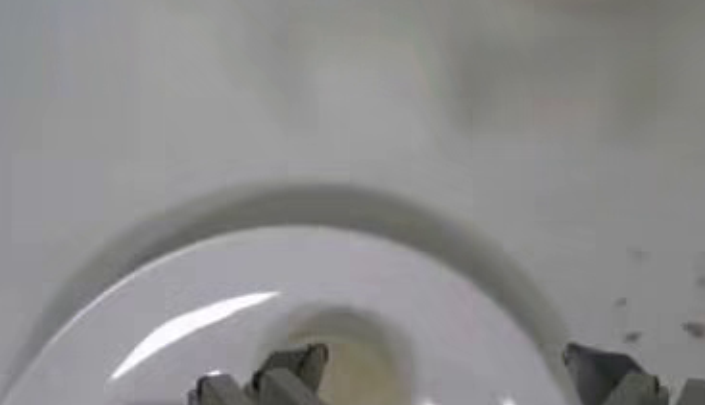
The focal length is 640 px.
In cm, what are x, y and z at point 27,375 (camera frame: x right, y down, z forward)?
(-15.6, 8.4, 32.4)

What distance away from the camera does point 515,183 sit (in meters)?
0.36

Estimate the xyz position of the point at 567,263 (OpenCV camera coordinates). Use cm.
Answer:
(12.4, 3.5, 35.6)

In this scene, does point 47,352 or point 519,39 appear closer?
point 47,352

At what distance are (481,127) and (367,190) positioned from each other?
7.5cm

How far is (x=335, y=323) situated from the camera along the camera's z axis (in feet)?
1.13

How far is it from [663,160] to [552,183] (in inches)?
2.78

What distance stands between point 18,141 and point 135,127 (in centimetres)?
6.0

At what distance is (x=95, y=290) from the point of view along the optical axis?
1.151 feet

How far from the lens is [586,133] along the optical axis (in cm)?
36.2

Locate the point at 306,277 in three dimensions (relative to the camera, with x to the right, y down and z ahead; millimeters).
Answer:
(-23, 40, 341)

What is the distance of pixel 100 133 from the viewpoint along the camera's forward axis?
358 mm

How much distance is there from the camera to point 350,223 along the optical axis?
35.6 centimetres

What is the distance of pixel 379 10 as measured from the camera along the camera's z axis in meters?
0.37

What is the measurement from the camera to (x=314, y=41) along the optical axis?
36.4 cm

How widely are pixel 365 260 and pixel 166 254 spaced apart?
0.11m

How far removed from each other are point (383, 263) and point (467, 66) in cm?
12.5

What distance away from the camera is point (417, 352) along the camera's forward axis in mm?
346

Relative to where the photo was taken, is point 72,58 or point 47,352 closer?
point 47,352

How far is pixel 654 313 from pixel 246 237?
23.5 centimetres
